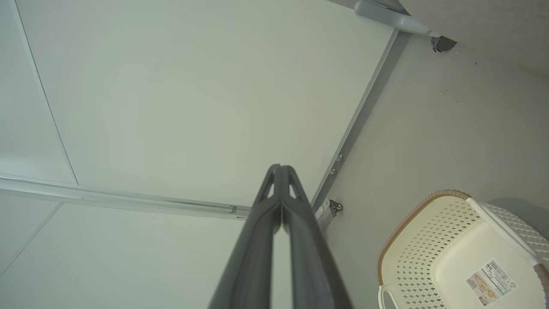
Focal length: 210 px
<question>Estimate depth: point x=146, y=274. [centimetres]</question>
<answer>73.8 cm</answer>
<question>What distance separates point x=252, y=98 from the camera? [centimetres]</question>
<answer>79.7 cm</answer>
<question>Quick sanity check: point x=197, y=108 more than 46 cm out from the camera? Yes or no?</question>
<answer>yes</answer>
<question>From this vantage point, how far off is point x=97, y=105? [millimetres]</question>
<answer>769 mm</answer>
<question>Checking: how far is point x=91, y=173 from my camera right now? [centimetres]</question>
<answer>94.5 cm</answer>
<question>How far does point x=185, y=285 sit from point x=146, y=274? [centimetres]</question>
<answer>14.5 cm</answer>
